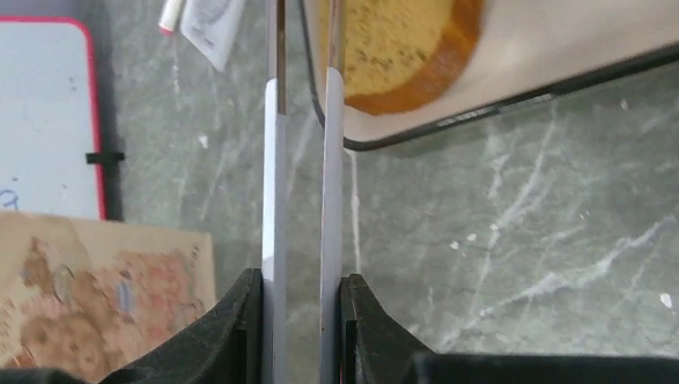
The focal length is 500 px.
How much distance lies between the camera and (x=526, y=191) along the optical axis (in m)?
0.225

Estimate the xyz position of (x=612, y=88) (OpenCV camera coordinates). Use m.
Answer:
(0.106, -0.040, 0.198)

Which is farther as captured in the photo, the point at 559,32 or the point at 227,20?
the point at 227,20

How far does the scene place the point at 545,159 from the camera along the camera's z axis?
8.58 inches

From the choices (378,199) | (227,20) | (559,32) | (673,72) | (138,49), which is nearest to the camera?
(673,72)

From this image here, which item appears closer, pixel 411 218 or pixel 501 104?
pixel 501 104

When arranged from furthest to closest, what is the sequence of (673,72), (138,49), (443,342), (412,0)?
(138,49)
(443,342)
(412,0)
(673,72)

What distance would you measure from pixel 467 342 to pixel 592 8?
15.9cm

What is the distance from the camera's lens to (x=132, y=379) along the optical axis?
0.229ft

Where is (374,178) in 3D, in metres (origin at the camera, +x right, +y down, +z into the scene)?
(0.020, -0.007, 0.291)

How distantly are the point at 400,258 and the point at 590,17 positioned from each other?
0.478ft

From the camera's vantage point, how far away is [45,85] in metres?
0.552

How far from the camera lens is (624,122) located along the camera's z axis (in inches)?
7.71

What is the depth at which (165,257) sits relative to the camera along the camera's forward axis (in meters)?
0.390

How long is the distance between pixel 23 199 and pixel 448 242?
0.500 metres

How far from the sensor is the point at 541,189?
0.220 meters

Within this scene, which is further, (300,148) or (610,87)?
(300,148)

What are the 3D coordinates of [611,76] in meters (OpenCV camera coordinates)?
(0.101, -0.042, 0.190)

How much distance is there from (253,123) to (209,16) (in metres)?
0.099

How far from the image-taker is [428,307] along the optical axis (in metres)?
0.267

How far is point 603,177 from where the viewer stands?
20.2 cm

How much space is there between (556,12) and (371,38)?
0.083m

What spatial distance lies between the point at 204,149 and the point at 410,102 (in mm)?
237
